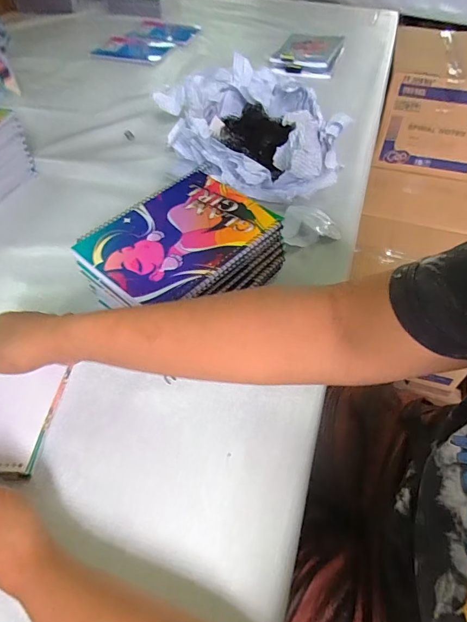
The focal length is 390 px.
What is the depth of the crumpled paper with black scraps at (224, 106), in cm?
66.4
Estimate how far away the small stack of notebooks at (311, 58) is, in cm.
102.2
